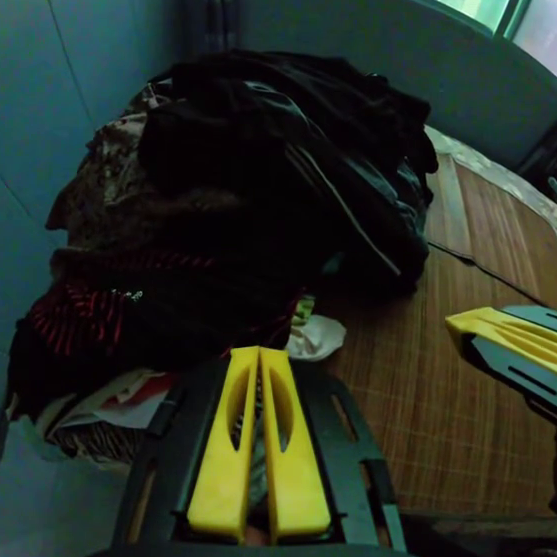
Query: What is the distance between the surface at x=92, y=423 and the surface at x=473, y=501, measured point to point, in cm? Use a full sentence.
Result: The surface at x=92, y=423 and the surface at x=473, y=501 sit about 115.0 centimetres from each other.
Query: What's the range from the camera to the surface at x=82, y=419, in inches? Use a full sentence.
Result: The surface at x=82, y=419 sits 18.4 inches from the camera.
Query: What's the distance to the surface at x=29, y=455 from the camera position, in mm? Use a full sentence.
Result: The distance between the lens and the surface at x=29, y=455 is 979 millimetres.
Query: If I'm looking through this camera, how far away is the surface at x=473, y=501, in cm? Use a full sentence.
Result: Measured from the camera, the surface at x=473, y=501 is 58.4 centimetres away.
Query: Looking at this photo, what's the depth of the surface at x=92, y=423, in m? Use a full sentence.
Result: Seen from the camera, the surface at x=92, y=423 lies at a depth of 0.502 metres.
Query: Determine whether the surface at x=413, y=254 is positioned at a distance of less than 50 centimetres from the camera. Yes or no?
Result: no
